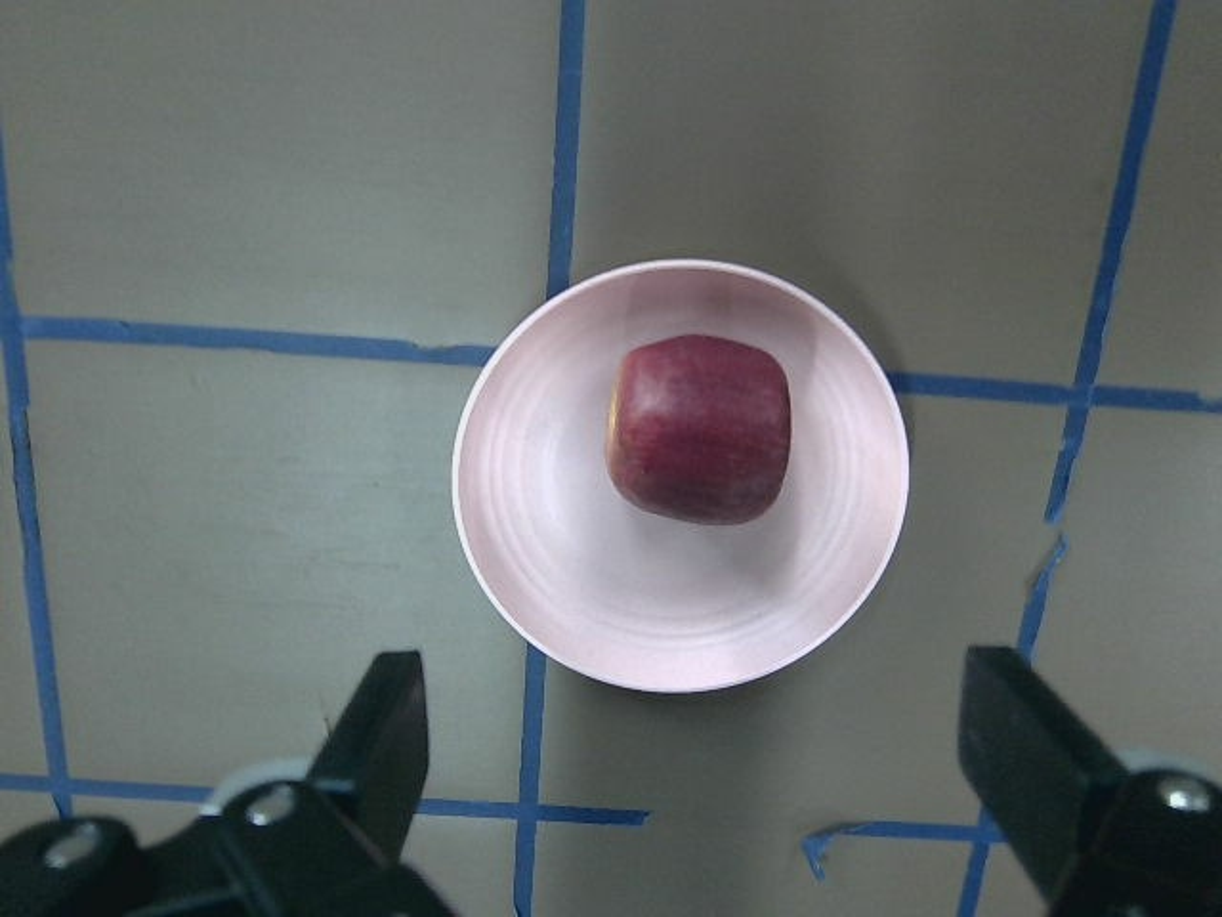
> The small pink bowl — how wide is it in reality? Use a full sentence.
Width-wise, the small pink bowl comes in at 19.6 cm.
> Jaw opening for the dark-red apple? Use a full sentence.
The dark-red apple measures 6.8 cm across.
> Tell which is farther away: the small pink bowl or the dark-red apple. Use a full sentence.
Of the small pink bowl and the dark-red apple, the one with the larger depth is the small pink bowl.
